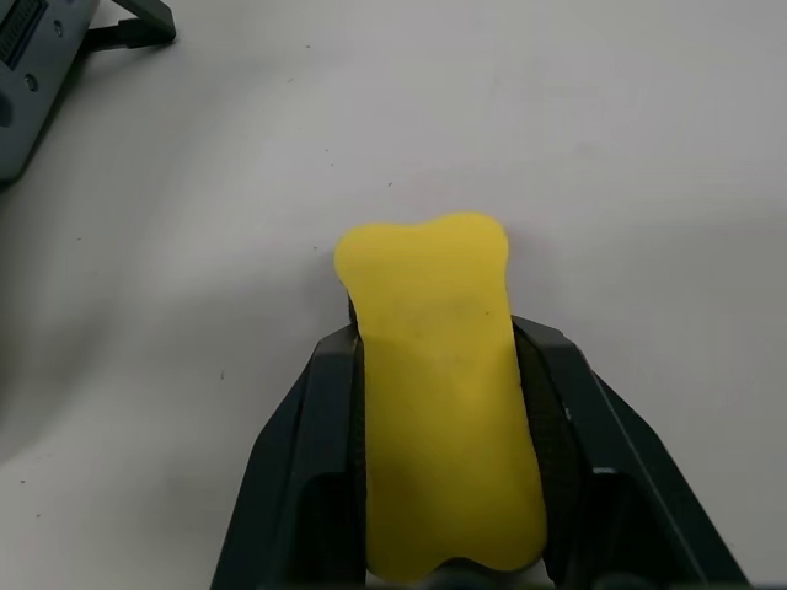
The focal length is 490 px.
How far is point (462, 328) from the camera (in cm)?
9.1
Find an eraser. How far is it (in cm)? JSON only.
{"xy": [438, 406], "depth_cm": 8.4}
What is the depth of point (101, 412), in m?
0.109
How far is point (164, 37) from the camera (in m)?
0.183
